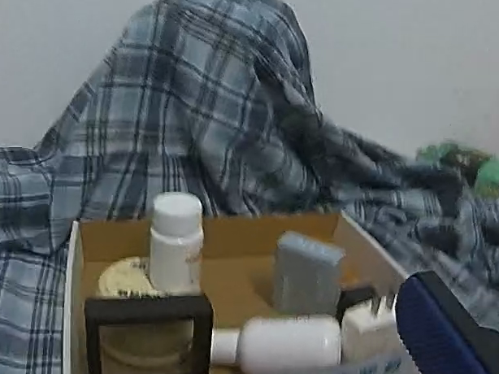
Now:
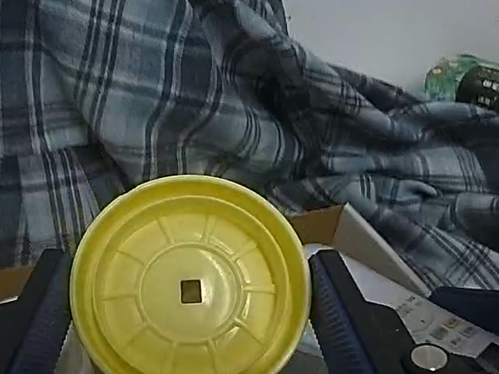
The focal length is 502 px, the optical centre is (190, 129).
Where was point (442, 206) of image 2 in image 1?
[409, 226]
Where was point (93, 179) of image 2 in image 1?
[187, 177]
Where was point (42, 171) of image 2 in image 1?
[161, 166]
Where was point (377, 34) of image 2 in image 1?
[383, 122]
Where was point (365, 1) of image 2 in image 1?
[375, 96]
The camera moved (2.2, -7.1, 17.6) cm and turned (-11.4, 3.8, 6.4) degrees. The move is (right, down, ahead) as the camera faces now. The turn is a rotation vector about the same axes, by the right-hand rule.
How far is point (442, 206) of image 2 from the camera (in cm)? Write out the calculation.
Match in image 1: (409, 226)
Lens distortion: too large to triangulate
Estimated depth ≈ 30.2 cm
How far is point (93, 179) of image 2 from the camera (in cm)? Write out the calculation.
Match in image 1: (187, 177)
Lens distortion: small
With the camera's turn undone = (187, 177) rotated by (11.4, -3.8, -6.4) degrees = (153, 79)
Parallax in y = 79 − 179 = -100 px
Pixels from centre = 79 − 129 = -50 px
Depth = (focal length × move down − pixels from centre × move ahead) ÷ parallax = (502 × (-7.1) − (-50) × 17.6) ÷ (-100) = (-3564.2 − (-880)) ÷ (-100) = -2684.2 ÷ (-100) = 26.8 cm
